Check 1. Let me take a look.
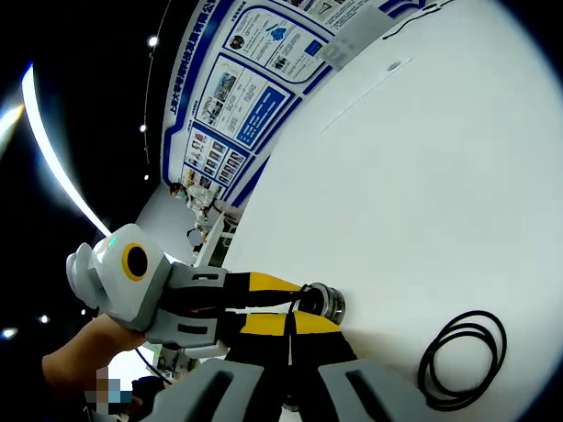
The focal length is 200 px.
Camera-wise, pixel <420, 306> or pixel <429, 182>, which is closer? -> pixel <420, 306>
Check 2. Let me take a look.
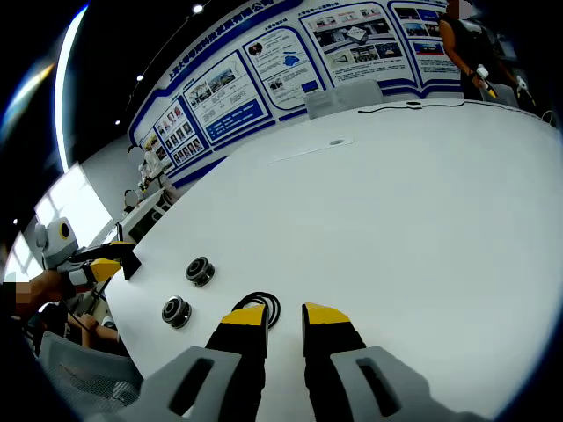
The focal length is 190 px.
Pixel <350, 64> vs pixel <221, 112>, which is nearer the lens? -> pixel <350, 64>
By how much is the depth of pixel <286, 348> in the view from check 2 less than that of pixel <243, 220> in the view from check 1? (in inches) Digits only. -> 23.1
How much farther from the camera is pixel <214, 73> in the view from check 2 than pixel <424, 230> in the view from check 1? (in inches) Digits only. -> 66.2
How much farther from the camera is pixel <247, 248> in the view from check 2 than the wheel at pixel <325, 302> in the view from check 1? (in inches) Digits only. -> 4.9
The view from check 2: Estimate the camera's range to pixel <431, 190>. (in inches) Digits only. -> 7.2
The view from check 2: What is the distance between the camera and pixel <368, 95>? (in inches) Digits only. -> 30.7
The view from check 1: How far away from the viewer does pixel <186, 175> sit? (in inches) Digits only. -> 142.9
